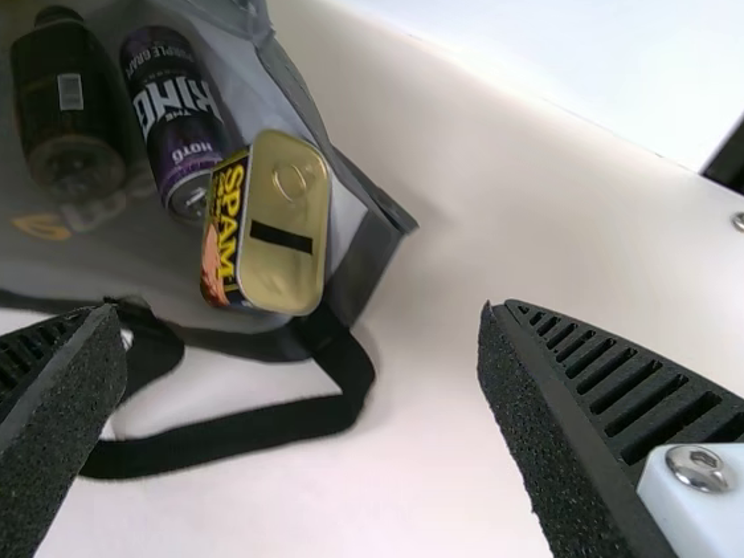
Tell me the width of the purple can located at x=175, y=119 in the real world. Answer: 51 millimetres.
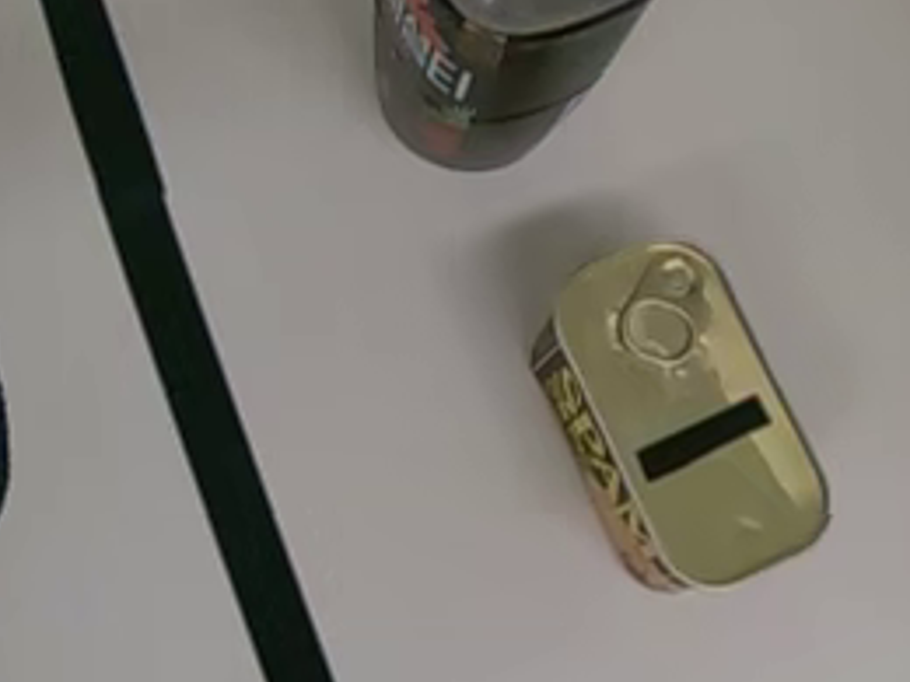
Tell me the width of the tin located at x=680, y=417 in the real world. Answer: 64 millimetres.
